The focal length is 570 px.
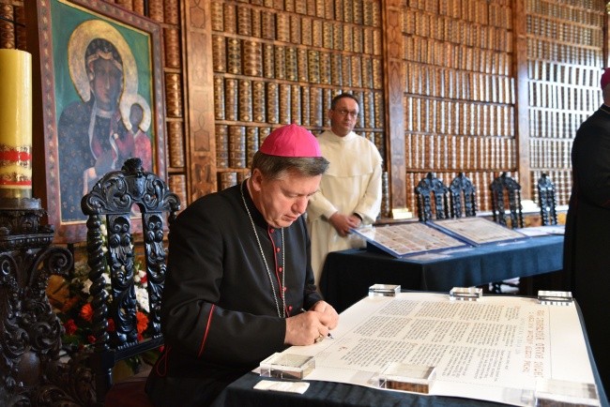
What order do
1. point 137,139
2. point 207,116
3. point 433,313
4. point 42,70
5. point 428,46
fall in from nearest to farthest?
1. point 433,313
2. point 42,70
3. point 137,139
4. point 207,116
5. point 428,46

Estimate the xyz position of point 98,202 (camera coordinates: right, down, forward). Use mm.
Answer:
(-737, -5, 2039)

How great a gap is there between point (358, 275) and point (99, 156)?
6.51 feet

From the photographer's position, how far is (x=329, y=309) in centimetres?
174

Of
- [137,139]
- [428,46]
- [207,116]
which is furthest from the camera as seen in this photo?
[428,46]

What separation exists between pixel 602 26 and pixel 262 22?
6027 millimetres

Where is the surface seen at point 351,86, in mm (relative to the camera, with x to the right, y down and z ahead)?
(514, -1293, 6336)

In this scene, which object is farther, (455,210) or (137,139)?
(455,210)

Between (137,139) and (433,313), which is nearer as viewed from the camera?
(433,313)

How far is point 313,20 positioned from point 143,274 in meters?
3.83

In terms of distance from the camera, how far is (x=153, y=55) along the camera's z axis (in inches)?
182

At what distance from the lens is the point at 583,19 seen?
28.4 ft

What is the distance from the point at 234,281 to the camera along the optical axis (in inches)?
71.4

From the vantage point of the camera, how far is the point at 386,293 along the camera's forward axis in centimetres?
210

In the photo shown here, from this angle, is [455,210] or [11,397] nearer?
[11,397]

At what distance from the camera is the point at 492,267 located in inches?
150

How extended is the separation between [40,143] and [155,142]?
1177mm

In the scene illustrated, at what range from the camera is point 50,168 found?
3516mm

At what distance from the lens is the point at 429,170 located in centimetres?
706

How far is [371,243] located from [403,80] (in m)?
3.43

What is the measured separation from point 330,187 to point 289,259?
2.68m

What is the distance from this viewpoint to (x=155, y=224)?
2316 millimetres

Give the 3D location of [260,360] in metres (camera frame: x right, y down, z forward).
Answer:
(-0.12, 0.43, 1.58)
